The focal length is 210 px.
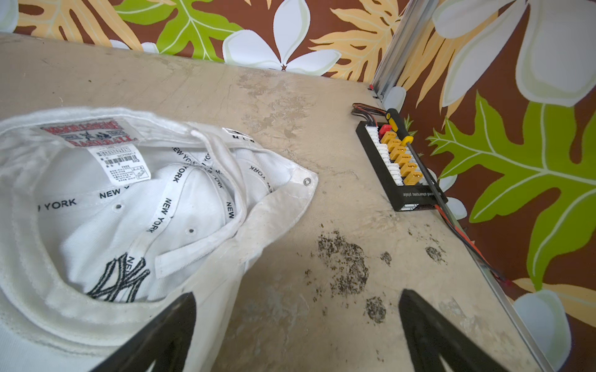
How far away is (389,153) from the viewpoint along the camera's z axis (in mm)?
293

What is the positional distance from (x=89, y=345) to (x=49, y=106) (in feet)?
0.806

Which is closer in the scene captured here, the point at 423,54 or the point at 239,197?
the point at 239,197

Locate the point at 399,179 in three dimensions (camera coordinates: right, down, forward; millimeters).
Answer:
(126, -6, 256)

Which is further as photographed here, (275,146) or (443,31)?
(443,31)

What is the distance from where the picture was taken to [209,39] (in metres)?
0.369

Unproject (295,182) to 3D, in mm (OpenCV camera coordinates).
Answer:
(-1, -3, 229)

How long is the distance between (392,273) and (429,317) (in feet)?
0.446

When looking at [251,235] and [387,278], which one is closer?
[251,235]

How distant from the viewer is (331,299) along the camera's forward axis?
17.6cm

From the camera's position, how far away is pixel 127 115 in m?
0.128

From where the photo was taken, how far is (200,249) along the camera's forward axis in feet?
0.526

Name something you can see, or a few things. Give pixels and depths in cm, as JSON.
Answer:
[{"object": "white New York cap", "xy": [113, 210], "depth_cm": 16.8}, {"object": "black charging board", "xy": [400, 163], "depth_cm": 27.4}]

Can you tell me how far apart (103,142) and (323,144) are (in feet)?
0.742

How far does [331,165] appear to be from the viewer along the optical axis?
27.0cm

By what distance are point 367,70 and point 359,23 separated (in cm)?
9.5

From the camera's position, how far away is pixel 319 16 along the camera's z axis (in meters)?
0.371

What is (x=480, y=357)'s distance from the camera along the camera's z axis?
2.37 inches
